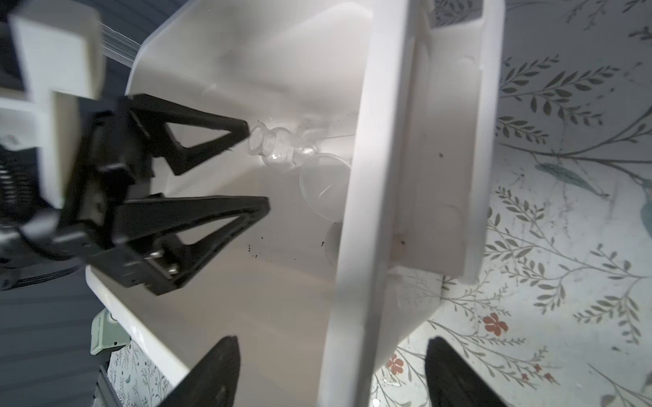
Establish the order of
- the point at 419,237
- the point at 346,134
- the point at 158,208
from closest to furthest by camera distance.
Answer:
the point at 419,237 → the point at 158,208 → the point at 346,134

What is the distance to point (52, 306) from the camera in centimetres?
62.0

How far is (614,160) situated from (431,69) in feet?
0.517

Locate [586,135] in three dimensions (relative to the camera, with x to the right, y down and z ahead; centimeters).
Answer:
(18.0, -4.4, 17.8)

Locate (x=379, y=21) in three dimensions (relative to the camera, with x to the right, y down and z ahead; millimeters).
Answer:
(18, -57, 88)

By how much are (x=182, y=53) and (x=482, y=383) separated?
33.4cm

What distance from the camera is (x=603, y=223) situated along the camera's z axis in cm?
16.6

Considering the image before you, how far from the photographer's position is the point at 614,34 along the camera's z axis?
6.96 inches

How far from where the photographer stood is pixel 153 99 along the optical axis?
202 millimetres

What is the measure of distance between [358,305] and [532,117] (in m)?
0.213

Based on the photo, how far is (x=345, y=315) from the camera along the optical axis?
0.257ft

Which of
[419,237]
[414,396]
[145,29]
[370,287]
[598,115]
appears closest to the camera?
[370,287]

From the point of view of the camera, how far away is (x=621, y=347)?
0.154 meters

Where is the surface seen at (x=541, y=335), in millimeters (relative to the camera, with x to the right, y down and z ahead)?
(146, 83, 176)

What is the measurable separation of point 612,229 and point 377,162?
187 millimetres

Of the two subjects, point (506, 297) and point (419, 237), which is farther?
point (506, 297)

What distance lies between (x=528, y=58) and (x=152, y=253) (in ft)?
0.977

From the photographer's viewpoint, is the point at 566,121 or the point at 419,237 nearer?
the point at 419,237

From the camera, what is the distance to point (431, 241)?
9.7 centimetres

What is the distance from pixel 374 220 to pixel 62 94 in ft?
0.515

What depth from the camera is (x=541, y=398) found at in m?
0.172

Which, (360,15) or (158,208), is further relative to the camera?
(360,15)

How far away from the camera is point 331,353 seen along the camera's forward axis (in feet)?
0.259
